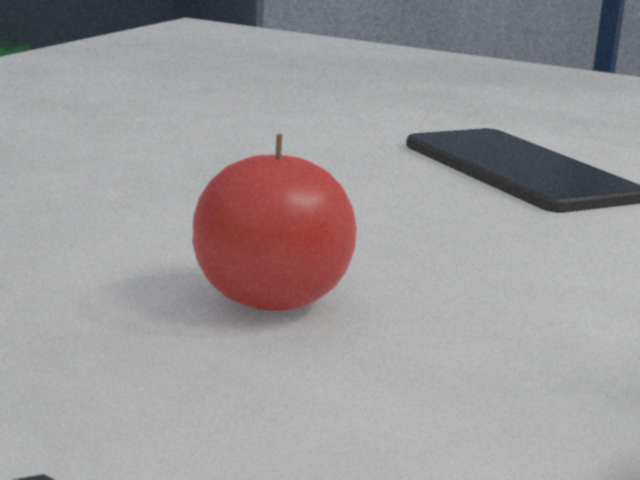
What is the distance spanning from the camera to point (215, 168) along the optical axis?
0.683 metres

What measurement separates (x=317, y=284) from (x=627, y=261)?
18.7cm

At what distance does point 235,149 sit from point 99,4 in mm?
1294

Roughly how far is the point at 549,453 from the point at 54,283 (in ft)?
0.742

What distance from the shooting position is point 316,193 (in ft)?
1.498

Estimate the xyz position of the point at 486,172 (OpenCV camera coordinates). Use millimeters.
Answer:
(98, -40, 685)

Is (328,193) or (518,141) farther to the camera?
(518,141)

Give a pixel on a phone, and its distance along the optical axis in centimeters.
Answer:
(526, 170), 69.1 centimeters

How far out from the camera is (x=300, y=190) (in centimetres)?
45.4

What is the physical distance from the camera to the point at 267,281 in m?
0.453

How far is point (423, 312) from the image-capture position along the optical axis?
0.491 meters

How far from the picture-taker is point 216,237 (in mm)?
455

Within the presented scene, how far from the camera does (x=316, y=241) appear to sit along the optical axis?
452 mm

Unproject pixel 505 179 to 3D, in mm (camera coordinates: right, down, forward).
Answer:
(107, -35, 670)

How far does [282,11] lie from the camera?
9.748 feet

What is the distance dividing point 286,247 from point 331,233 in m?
0.020

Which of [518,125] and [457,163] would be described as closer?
[457,163]

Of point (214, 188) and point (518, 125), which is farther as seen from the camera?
point (518, 125)
